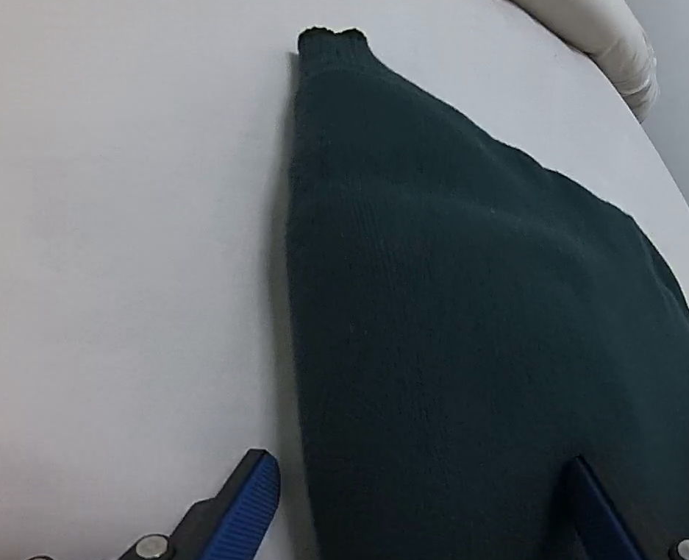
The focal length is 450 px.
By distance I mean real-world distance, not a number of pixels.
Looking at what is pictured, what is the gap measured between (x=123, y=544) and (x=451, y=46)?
0.360 metres

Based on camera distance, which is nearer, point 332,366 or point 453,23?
point 332,366

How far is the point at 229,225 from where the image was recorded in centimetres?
14.5

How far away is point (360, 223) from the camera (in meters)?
0.129

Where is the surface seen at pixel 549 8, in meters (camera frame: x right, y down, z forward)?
(0.268, -0.400, 0.509)

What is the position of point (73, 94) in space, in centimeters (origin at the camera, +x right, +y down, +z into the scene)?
(-10.6, -7.3, 14.0)

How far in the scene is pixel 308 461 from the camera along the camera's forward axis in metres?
0.104

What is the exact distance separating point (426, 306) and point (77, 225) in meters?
0.107

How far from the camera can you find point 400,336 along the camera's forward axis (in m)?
0.113

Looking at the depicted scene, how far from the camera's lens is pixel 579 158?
32.5cm

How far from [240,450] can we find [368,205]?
0.078 metres

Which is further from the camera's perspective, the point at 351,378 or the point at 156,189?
the point at 156,189

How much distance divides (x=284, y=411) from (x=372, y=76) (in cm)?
13.4

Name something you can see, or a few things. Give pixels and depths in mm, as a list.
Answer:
- white bed sheet (54, 232): 115 mm
- dark green knitted garment (458, 342): 115 mm

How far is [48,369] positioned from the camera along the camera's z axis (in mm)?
97

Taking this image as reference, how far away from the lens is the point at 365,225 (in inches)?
5.06

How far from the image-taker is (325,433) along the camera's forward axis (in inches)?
4.11

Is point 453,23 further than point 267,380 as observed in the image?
Yes
